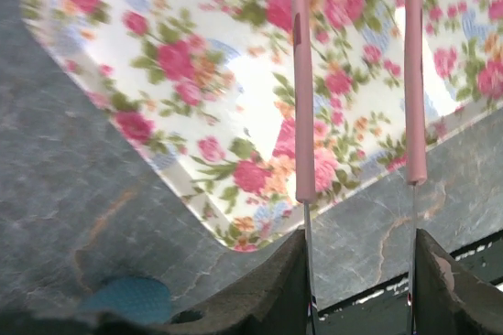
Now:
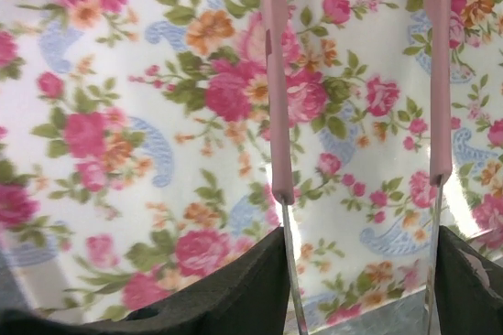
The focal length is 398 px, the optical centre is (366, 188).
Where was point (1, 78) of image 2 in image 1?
[94, 23]
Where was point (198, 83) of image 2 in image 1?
[258, 3]
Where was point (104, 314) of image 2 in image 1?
[223, 194]
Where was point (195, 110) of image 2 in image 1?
[260, 26]
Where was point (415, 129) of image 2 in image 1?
[433, 16]
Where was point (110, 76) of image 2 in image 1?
[184, 8]
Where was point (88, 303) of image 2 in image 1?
[209, 188]
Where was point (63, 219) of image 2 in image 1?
[175, 130]
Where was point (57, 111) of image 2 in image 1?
[148, 44]
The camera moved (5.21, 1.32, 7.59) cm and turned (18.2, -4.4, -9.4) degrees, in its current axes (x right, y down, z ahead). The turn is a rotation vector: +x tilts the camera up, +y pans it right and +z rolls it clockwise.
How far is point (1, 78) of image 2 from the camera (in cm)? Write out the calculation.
Same point in image 1: (94, 23)
Lens distortion: small
Without the rotation = (94, 23) rotated by (-18.2, 4.4, 9.4) degrees = (174, 128)
Shift in x = 174 - 1 = 173 px
Pixels from centre = 174 - 366 = -192 px
Depth = (focal length * move right - pixels from centre * move ahead) / shift = (398 * 5.21 - (-192) * 7.59) / 173 = (2073.58 - (-1457.28)) / 173 = 3530.86 / 173 = 20.4 cm
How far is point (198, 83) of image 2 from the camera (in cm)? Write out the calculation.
Same point in image 1: (258, 3)
Lens distortion: small
Without the rotation = (258, 3) rotated by (-18.2, 4.4, 9.4) degrees = (317, 131)
Shift in x = 317 - 198 = 119 px
Pixels from centre = 317 - 366 = -49 px
Depth = (focal length * move right - pixels from centre * move ahead) / shift = (398 * 5.21 - (-49) * 7.59) / 119 = (2073.58 - (-371.91)) / 119 = 2445.49 / 119 = 20.6 cm
